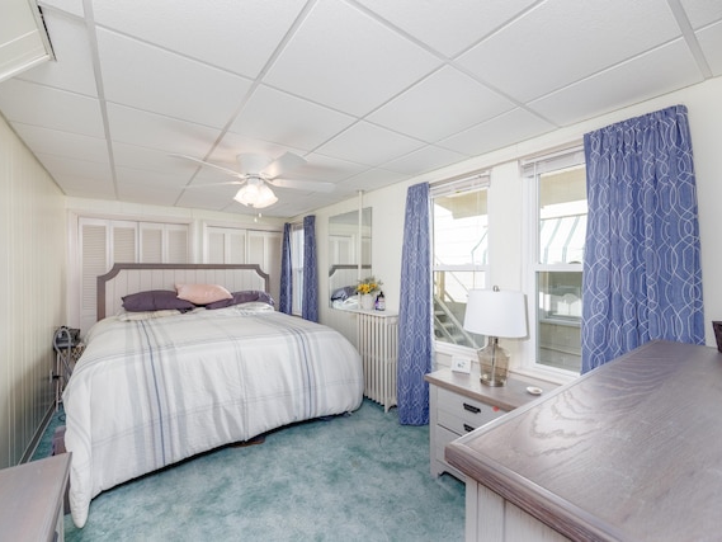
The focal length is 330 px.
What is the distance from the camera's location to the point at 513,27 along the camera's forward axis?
124 centimetres

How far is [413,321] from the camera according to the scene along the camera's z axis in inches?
115

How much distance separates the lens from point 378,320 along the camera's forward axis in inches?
127

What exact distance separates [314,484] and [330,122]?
7.34ft

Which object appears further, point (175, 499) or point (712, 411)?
point (175, 499)

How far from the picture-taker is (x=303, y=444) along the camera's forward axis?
245 cm

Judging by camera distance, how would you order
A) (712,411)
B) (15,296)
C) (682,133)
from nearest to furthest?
(712,411) → (682,133) → (15,296)

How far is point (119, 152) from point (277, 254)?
303 cm

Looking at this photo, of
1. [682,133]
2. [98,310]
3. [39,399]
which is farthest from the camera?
[98,310]

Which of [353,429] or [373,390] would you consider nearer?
[353,429]

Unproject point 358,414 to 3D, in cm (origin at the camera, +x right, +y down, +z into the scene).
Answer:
(-3, 132, 300)

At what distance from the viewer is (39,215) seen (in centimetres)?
261

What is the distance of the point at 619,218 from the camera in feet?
5.95

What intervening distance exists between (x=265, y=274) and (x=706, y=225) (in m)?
4.73

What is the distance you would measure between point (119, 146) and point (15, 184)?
0.66 meters

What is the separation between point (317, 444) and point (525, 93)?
262 cm

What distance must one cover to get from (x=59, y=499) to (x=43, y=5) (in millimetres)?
1558

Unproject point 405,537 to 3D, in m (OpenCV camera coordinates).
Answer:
(0.22, 1.34, 1.65)

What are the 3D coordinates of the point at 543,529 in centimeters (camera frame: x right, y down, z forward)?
(28, 40, 52)

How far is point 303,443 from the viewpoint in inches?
97.3

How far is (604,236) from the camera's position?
188 centimetres

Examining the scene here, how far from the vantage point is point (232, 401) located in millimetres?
2355

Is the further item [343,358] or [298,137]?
[343,358]
